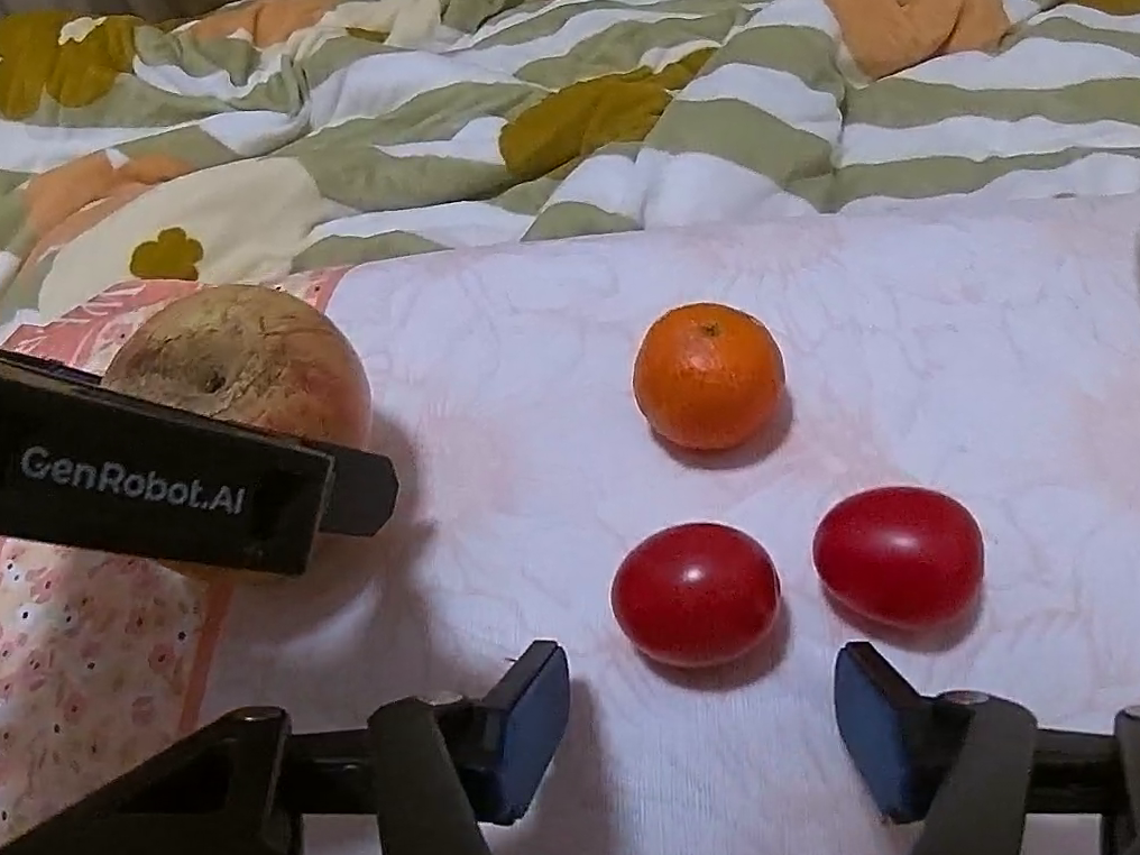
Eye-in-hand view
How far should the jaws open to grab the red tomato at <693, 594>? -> 3.3 cm
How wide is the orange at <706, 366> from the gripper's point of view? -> 3.6 cm
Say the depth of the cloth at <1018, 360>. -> 21.8 cm
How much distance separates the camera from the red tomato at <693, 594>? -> 15.8 cm
